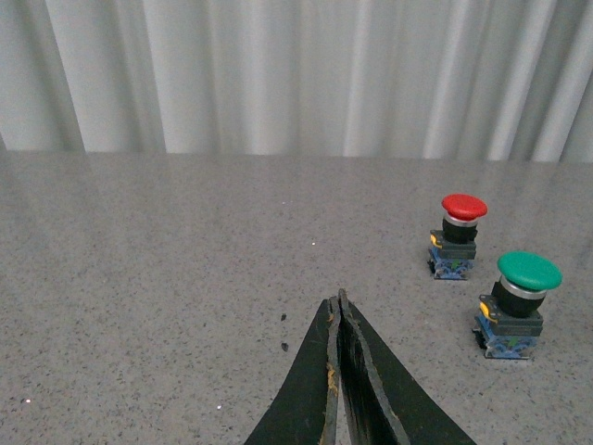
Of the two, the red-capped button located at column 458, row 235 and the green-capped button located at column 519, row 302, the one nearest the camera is the green-capped button.
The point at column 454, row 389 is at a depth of 24.8 centimeters.
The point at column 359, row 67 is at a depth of 58.0 centimeters.
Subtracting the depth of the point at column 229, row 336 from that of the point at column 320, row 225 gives 15.7 centimeters.
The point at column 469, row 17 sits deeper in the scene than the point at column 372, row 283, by 19.1 centimeters.
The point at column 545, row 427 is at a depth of 22.5 centimeters.
